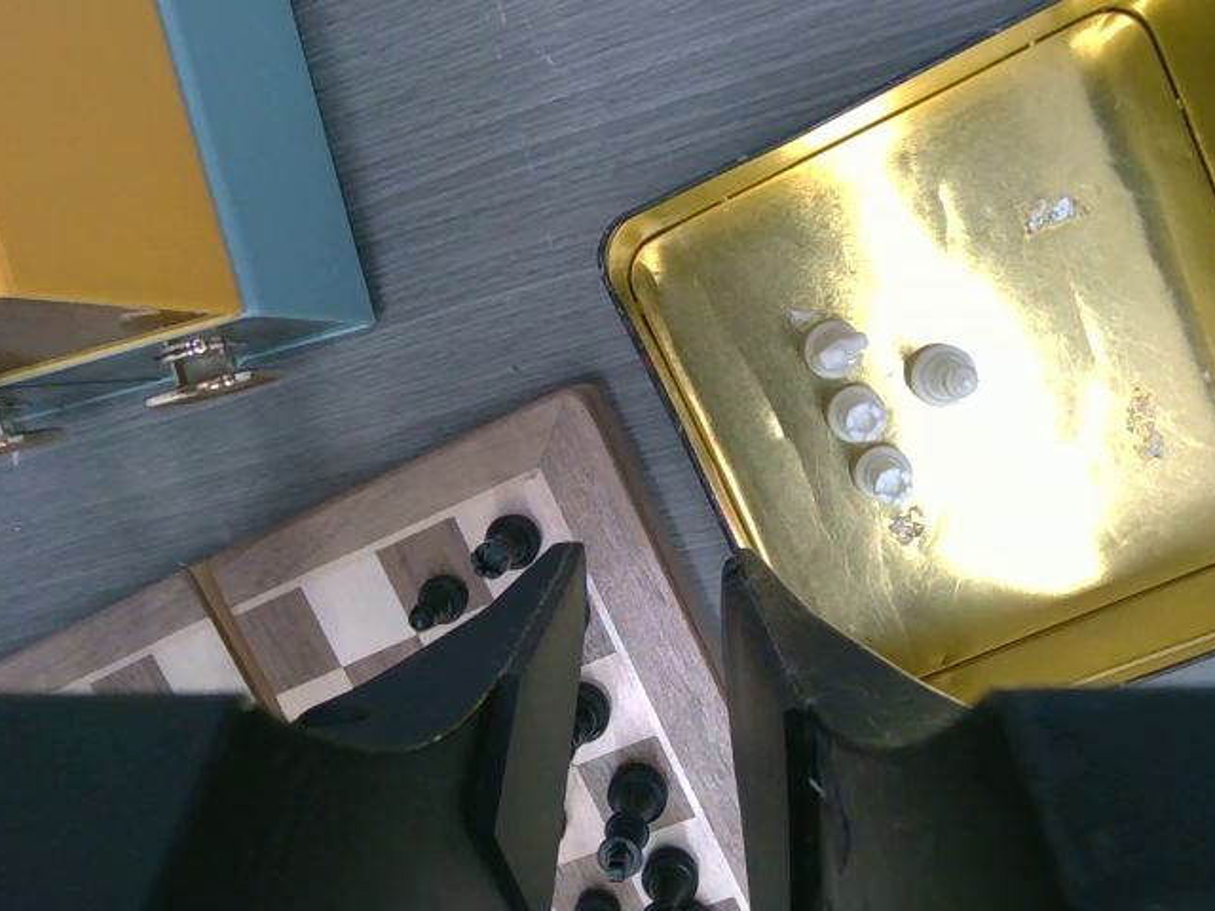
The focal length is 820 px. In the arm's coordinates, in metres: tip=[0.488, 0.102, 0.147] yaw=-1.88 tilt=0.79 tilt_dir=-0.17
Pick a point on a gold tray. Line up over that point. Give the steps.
Gold tray: at (1179, 484)
Where the gripper would land: (705, 484)
Error right in the picture ≈ 0.148 m
Error up in the picture ≈ 0.002 m
Picture right, in the arm's axes = (cos(yaw), sin(yaw)) = (cos(-1.88), sin(-1.88)) = (-0.304, -0.953)
Picture up, in the arm's axes = (-sin(yaw), cos(yaw)) = (0.953, -0.304)
Move = error right × picture right + error up × picture up = 0.148 × (-0.304, -0.953) + 0.002 × (0.953, -0.304) = (-0.043, -0.142) m
Target = tip + move = (0.488, 0.102) + (-0.043, -0.142) = (0.445, -0.040) m
Distance to move = √((-0.043)² + (-0.142)²) = 0.148 m
Already lined up (within 0.02 m)? 0.148 ≥ 0.02, so no
